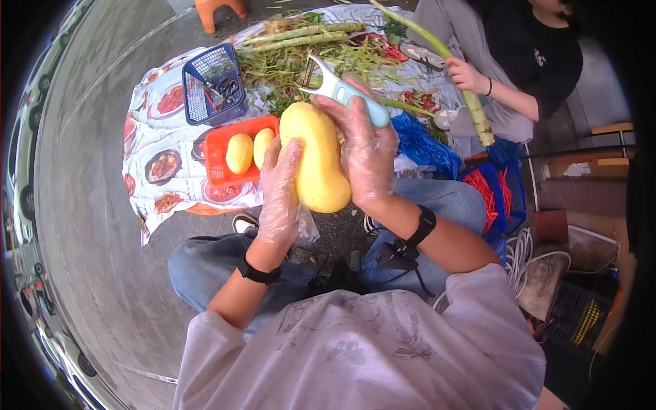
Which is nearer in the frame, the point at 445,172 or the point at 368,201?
the point at 368,201

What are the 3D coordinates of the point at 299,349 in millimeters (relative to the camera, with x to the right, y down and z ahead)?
(-31, 199, 242)

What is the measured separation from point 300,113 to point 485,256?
348 millimetres

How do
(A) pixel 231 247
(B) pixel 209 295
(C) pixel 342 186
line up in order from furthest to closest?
1. (A) pixel 231 247
2. (B) pixel 209 295
3. (C) pixel 342 186

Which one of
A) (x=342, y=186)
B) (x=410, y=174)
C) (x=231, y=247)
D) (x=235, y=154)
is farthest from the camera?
(x=410, y=174)

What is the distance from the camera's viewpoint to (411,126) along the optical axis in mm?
757

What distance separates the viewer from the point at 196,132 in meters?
0.753

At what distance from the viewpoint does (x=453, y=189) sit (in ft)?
1.082

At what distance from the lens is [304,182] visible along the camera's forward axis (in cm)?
26.0

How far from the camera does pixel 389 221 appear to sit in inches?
10.37

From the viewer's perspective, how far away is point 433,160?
2.530 ft

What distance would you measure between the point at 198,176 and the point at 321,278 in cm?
65.1

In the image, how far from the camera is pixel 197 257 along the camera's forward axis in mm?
323

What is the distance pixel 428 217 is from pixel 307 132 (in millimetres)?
194

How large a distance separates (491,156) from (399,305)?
38.56 inches

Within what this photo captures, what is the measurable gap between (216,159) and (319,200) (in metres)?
0.643

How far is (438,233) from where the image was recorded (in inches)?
10.80

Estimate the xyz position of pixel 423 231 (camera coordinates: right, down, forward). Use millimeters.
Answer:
(139, 36, 262)

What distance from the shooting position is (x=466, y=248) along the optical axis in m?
0.260

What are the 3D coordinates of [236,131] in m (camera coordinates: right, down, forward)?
(-0.334, -0.291, 0.743)

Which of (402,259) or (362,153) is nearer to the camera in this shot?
(362,153)

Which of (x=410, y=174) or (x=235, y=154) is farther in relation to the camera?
(x=410, y=174)

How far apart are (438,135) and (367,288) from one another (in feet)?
2.439
